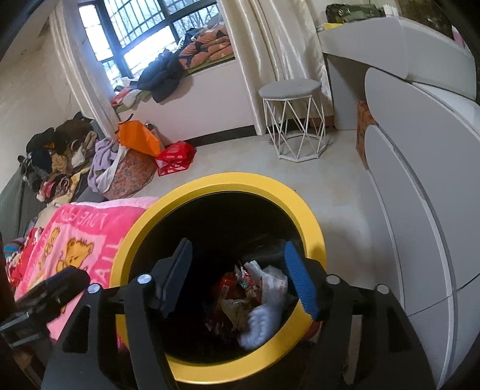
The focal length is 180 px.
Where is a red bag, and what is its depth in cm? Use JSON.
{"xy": [177, 157], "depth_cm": 140.6}
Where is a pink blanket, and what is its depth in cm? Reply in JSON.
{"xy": [84, 236], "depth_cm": 33.3}
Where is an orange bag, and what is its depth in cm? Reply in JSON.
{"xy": [134, 134], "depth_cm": 127.4}
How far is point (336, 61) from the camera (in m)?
0.778
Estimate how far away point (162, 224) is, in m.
0.272
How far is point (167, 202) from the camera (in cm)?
27.3
